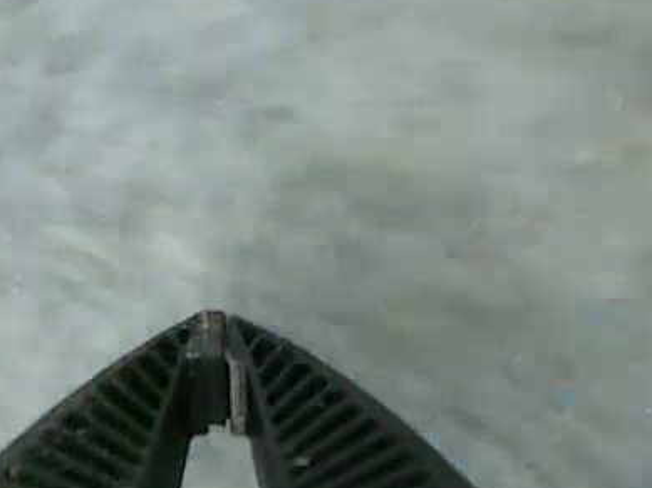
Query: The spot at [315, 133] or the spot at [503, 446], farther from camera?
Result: the spot at [503, 446]
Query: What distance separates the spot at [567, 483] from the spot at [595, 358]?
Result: 1.0 inches
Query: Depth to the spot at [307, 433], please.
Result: 3.9 inches
